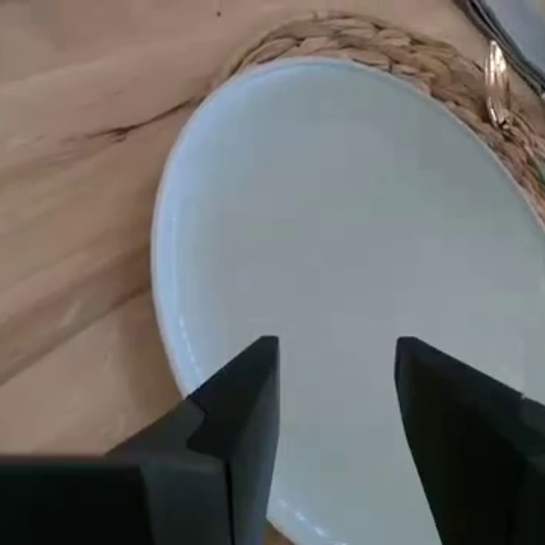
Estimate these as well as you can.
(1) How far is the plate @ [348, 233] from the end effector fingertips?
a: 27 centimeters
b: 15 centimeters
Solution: b
